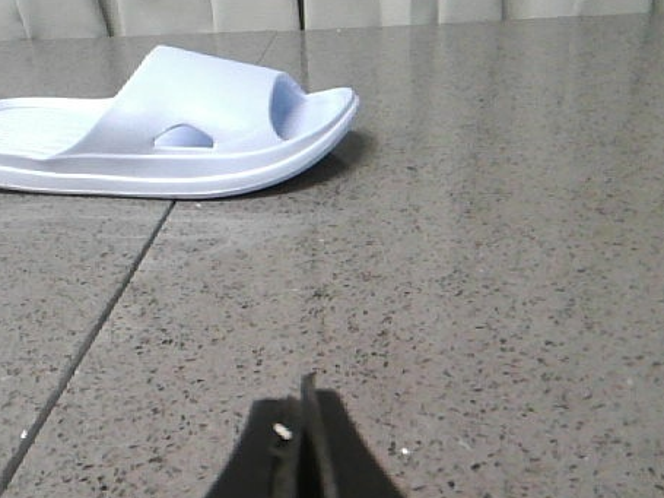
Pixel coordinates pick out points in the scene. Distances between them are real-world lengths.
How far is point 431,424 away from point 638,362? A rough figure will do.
0.08 metres
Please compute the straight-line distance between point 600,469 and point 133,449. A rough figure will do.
0.13 metres
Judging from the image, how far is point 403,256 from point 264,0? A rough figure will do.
0.48 metres
